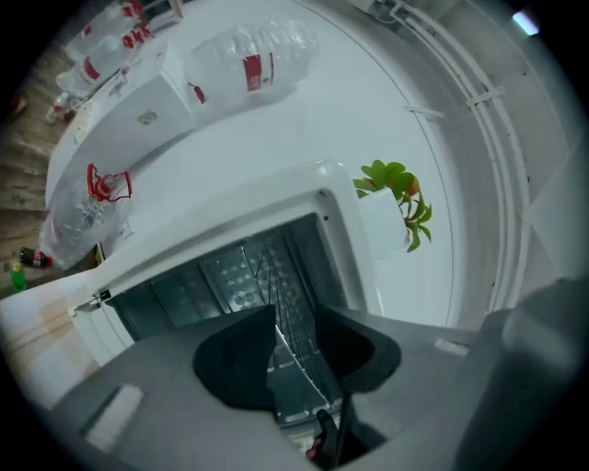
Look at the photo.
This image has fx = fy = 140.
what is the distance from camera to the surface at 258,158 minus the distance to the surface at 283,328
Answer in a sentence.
In this image, the surface at 258,158 is behind the surface at 283,328 by roughly 5.1 inches.

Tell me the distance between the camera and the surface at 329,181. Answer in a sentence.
From where the picture was taken, the surface at 329,181 is about 2.9 inches away.

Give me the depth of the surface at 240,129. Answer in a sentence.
Seen from the camera, the surface at 240,129 lies at a depth of 17.1 inches.

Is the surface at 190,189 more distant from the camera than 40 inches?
nope

